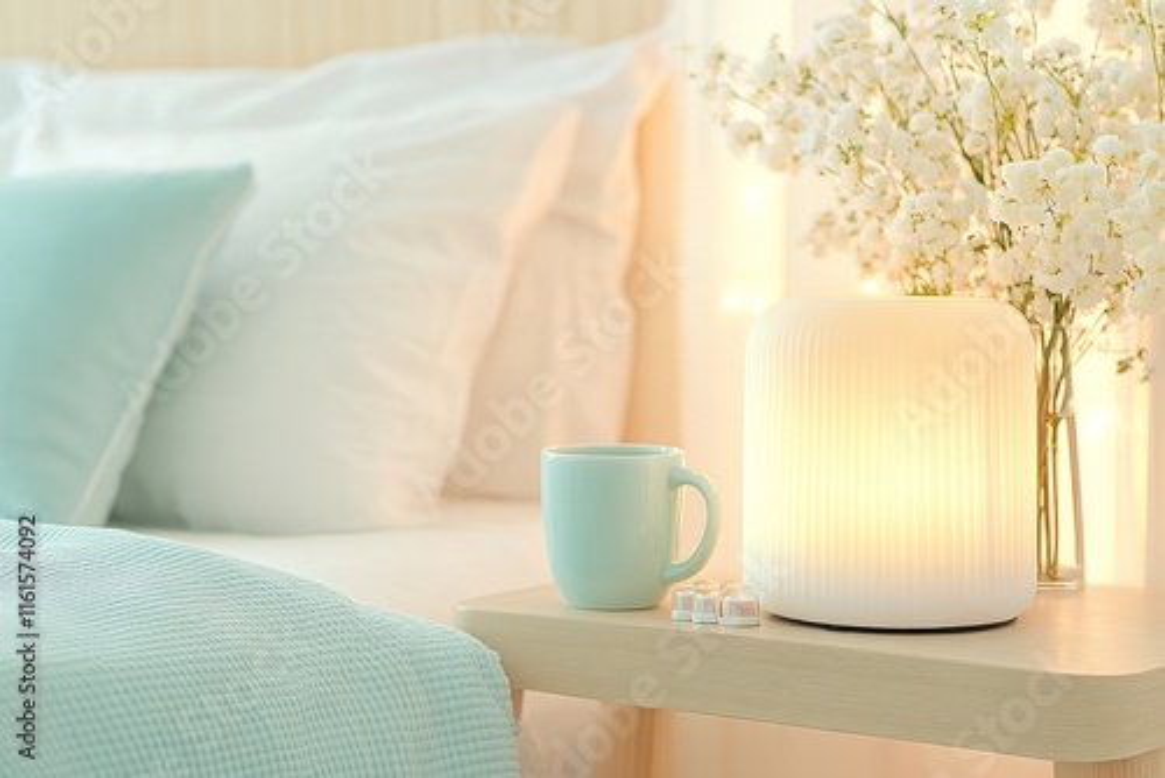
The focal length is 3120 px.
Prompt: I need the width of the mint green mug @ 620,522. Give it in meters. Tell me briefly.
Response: 0.10 meters, roughly.

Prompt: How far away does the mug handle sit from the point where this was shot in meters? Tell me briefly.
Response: It's about 1.93 meters away.

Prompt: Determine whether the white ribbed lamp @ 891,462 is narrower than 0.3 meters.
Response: Yes.

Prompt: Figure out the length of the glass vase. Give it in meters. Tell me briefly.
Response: 0.18 meters end to end.

